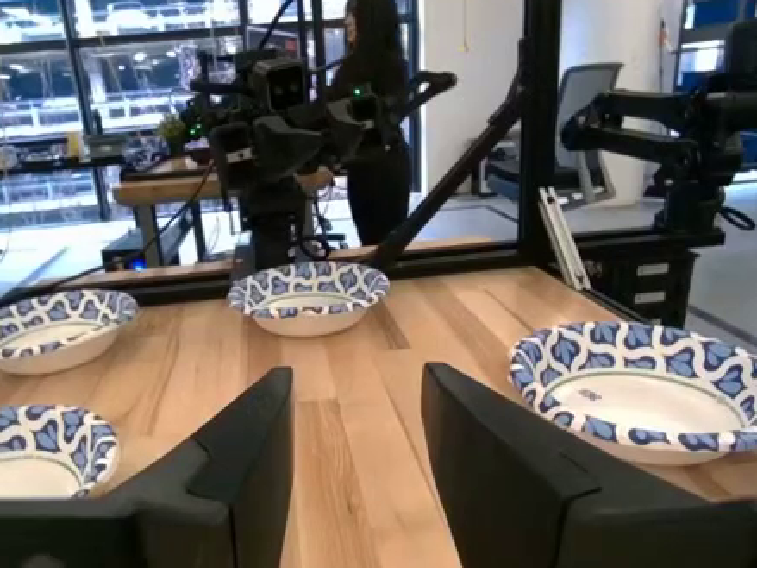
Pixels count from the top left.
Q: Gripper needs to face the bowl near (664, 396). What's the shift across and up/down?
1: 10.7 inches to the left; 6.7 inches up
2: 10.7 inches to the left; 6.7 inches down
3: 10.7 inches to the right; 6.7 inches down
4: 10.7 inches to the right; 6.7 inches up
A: 3
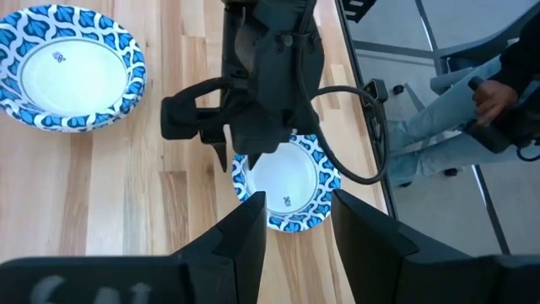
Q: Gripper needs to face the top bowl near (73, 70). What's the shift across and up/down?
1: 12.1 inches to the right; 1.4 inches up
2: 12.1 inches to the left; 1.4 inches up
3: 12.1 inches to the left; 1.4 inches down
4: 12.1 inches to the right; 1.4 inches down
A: 2
